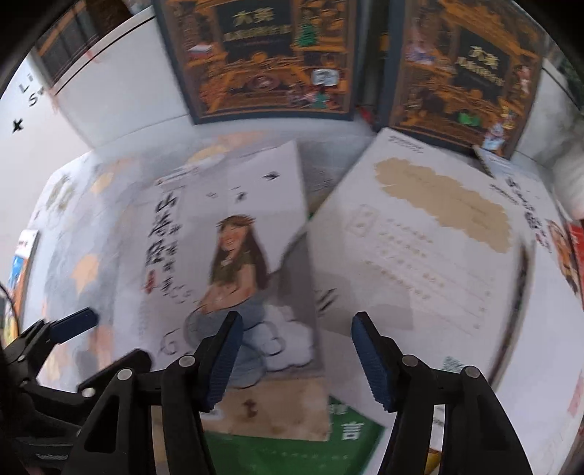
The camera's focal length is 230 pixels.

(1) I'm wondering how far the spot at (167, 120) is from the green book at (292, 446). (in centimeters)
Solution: 39.7 centimeters
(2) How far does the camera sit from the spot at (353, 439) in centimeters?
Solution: 9.9 centimeters
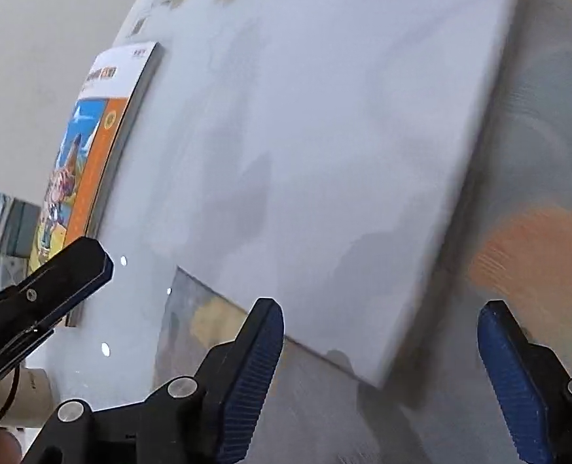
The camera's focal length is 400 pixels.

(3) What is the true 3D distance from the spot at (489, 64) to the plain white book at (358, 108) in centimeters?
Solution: 6.0 centimeters
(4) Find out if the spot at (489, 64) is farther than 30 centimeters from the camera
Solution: no
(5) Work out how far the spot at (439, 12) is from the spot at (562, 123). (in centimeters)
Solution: 8.1 centimeters
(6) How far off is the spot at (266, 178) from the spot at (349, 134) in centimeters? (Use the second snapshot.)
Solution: 4.8 centimeters
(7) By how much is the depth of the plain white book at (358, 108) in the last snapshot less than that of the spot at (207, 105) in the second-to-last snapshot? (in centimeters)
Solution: 3.2 centimeters
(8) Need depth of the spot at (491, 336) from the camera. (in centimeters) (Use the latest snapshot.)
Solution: 9.6 centimeters
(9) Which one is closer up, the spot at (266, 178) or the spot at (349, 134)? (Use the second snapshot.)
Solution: the spot at (349, 134)
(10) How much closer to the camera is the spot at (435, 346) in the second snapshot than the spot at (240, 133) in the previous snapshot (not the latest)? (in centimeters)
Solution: 8.4 centimeters
